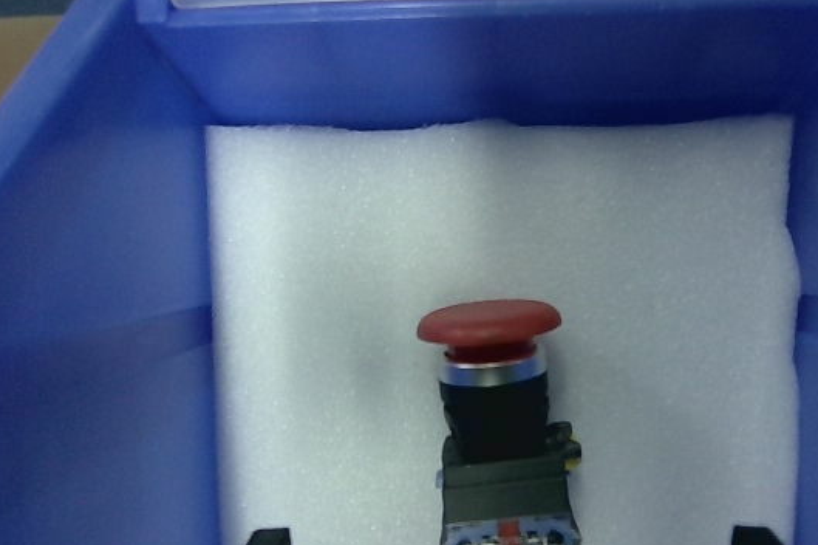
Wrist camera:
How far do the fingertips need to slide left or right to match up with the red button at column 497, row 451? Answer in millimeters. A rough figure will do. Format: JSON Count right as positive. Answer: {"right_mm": -3}
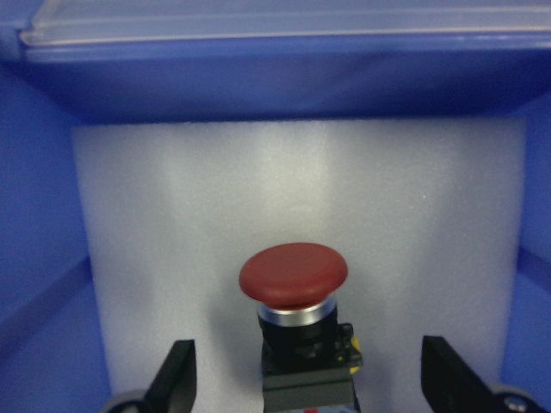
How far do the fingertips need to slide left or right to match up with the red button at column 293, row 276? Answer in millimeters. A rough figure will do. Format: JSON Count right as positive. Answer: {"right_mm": -6}
